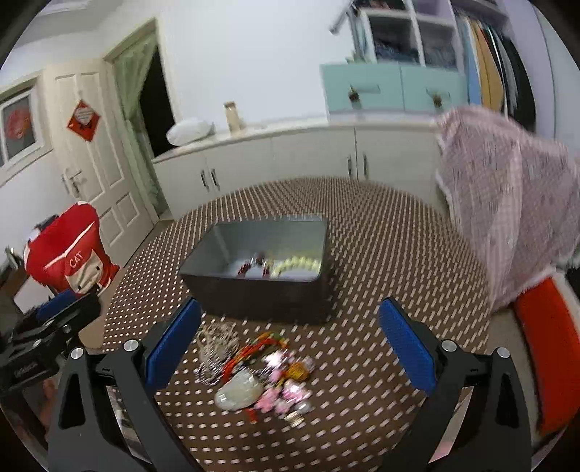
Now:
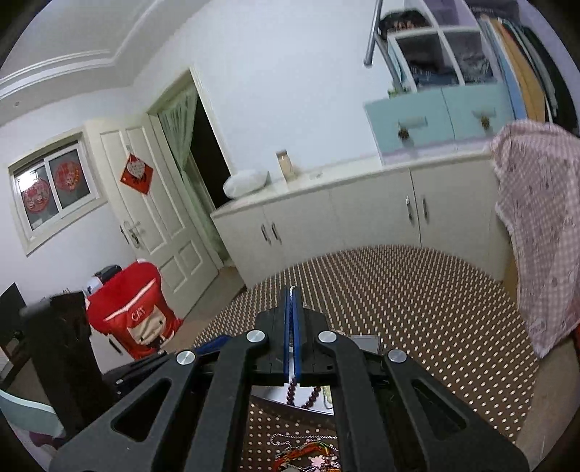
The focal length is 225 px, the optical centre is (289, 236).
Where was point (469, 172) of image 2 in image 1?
[413, 139]
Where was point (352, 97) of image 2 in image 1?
[310, 60]
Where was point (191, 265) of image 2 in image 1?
[127, 217]
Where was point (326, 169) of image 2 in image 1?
[271, 123]
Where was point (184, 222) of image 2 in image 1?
[124, 172]
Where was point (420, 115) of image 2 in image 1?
[373, 83]
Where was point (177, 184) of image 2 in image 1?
[121, 133]
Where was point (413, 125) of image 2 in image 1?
[364, 91]
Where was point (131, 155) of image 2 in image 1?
[81, 101]
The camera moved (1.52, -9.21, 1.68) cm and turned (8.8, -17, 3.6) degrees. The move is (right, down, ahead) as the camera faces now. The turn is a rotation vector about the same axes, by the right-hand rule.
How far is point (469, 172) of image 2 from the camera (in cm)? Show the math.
Same point in image 1: (413, 139)
Lens distortion: too large to triangulate
Estimated depth ≈ 65.9 cm
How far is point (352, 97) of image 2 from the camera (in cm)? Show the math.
Same point in image 1: (310, 60)
Lens distortion: too large to triangulate
Estimated depth ≈ 109.3 cm
